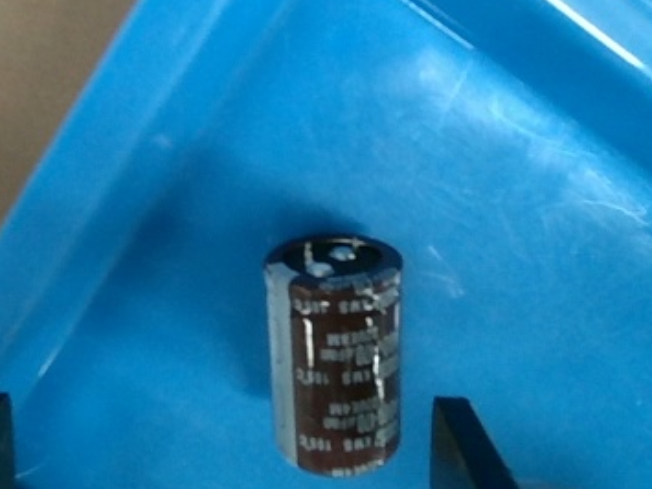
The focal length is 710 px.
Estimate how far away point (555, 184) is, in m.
0.17
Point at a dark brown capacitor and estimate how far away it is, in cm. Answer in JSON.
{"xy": [335, 353], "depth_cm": 14.3}
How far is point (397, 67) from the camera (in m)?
0.16
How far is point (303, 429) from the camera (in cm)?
15.1
